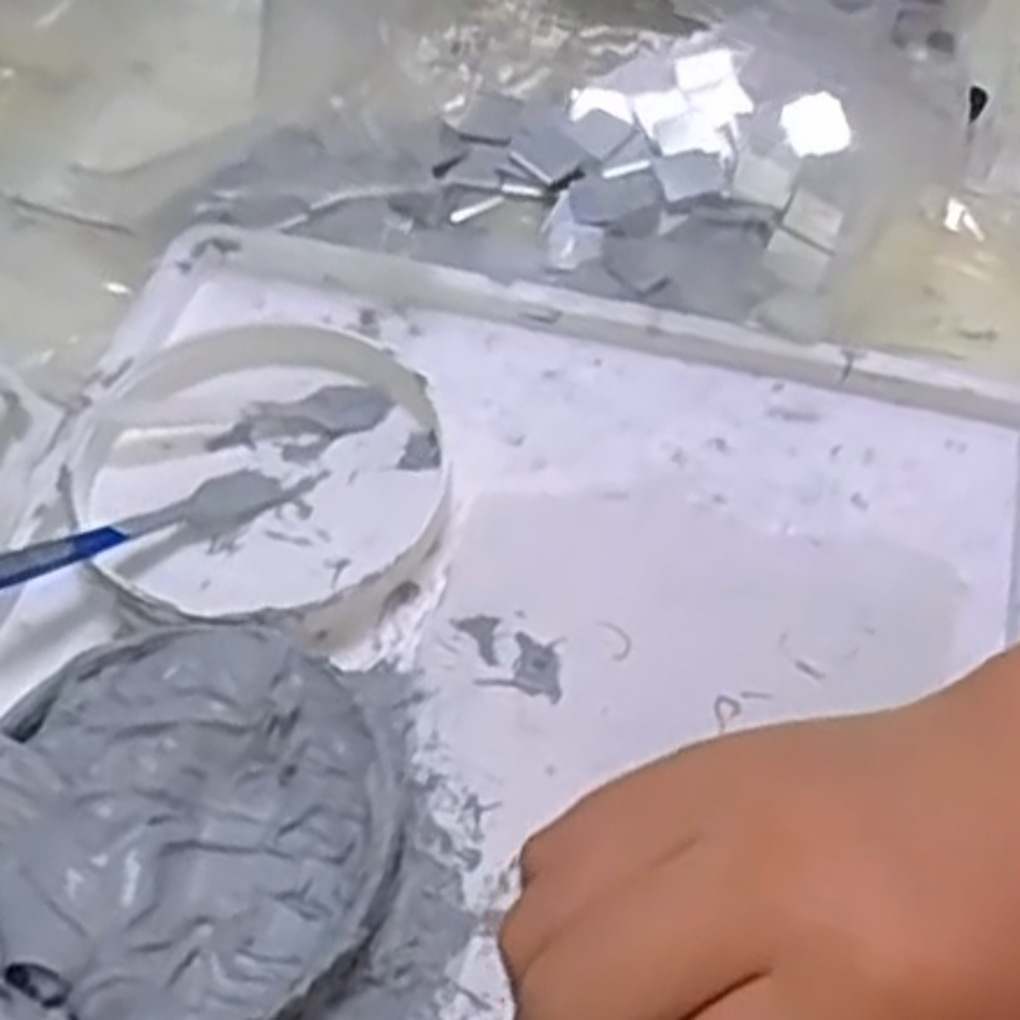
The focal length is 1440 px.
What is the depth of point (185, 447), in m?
0.388
